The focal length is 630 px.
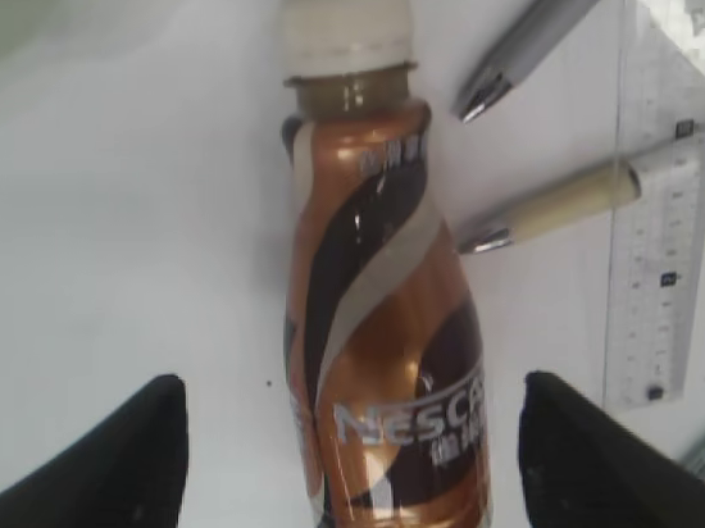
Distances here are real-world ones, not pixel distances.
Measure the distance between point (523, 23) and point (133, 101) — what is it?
11.1cm

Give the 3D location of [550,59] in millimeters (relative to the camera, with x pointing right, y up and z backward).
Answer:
(56, 58, -179)

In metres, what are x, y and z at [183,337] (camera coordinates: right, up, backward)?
(-0.057, -0.025, -0.212)

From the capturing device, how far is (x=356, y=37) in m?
0.14

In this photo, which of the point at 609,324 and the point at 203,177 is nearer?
the point at 203,177

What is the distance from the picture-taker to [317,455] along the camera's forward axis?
17.8 centimetres

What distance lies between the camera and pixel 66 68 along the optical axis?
175 millimetres

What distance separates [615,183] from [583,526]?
122mm

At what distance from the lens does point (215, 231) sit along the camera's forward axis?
0.20 meters

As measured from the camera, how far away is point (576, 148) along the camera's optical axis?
0.19 m

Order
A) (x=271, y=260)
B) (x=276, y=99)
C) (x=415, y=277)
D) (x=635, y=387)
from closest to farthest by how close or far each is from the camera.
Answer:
(x=415, y=277) → (x=276, y=99) → (x=271, y=260) → (x=635, y=387)

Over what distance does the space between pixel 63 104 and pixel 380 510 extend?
14.4 centimetres

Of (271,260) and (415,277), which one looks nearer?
(415,277)

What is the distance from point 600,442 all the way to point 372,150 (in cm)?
8.0

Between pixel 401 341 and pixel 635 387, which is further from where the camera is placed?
pixel 635 387

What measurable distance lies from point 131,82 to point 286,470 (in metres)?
0.15

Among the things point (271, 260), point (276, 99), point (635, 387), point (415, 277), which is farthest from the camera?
point (635, 387)

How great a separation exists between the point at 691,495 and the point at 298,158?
107 mm

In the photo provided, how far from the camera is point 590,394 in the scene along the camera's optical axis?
0.23 m

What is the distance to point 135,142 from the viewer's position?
185mm

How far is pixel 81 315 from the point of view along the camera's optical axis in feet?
0.68

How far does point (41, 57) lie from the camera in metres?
0.17

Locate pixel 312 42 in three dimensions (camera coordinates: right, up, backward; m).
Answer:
(-0.009, 0.049, -0.139)
